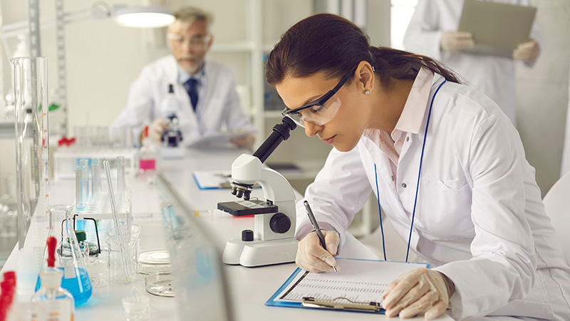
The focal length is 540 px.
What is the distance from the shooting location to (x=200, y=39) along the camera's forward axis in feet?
11.2

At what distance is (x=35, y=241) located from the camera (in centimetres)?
104

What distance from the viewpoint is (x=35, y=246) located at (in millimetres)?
1037

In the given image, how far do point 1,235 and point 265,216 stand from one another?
168 centimetres

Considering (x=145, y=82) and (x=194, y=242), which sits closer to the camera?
(x=194, y=242)

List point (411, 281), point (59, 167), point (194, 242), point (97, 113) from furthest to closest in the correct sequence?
point (97, 113) > point (59, 167) > point (411, 281) > point (194, 242)

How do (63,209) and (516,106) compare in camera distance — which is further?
(516,106)

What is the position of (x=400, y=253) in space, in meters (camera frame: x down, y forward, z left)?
(0.30, 1.74, -0.37)

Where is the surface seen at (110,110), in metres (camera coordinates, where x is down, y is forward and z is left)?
(-0.37, 4.09, 1.32)

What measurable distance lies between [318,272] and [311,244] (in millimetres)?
73

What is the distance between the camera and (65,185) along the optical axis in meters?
2.07

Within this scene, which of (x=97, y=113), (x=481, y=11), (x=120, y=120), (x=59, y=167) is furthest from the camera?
(x=97, y=113)

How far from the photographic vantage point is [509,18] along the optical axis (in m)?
2.69

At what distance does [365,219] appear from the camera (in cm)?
405

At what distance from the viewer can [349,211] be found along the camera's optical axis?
1501 millimetres

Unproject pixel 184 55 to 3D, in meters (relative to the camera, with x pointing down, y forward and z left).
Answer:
(-0.66, 3.40, 0.63)

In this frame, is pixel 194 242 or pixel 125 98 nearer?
pixel 194 242

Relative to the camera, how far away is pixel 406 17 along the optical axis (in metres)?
4.12

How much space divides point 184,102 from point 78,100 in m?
1.01

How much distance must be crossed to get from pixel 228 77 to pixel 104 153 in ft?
5.22

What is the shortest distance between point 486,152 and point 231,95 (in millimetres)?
2690

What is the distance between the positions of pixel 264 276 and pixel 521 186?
55 cm

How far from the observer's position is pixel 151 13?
2.74 metres
